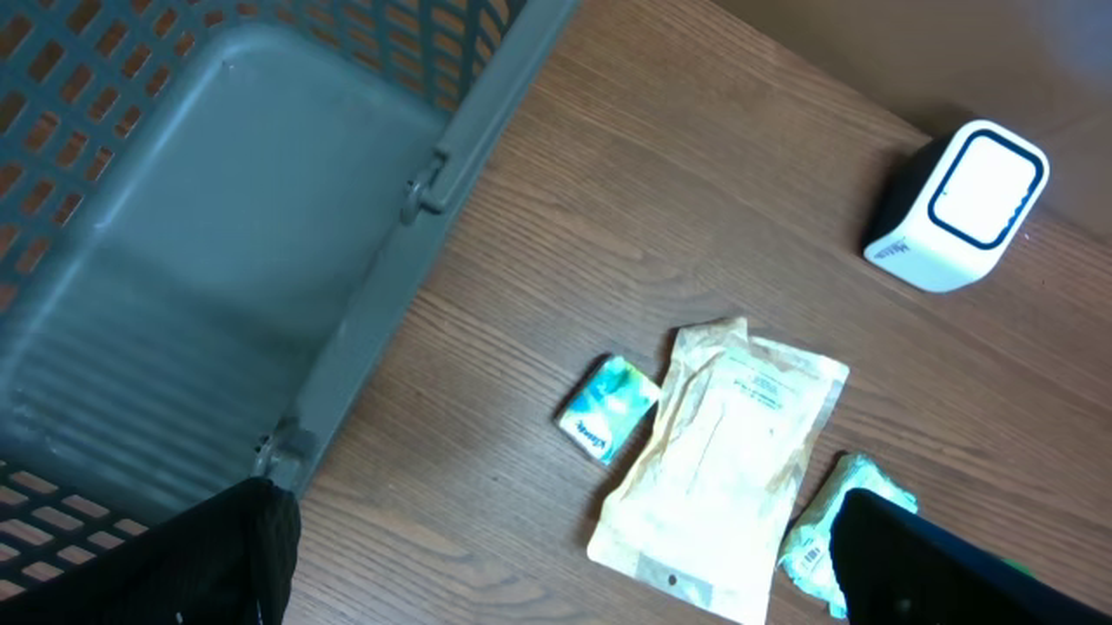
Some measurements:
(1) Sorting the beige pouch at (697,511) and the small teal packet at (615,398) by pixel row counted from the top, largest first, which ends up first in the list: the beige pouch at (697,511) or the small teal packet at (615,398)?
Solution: the beige pouch
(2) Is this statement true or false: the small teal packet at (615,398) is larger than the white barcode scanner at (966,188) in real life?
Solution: false
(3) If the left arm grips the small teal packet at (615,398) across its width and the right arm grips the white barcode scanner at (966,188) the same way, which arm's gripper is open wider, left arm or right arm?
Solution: right arm
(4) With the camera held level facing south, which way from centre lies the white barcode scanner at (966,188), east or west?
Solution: west
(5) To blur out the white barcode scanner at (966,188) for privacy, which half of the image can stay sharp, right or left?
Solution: left
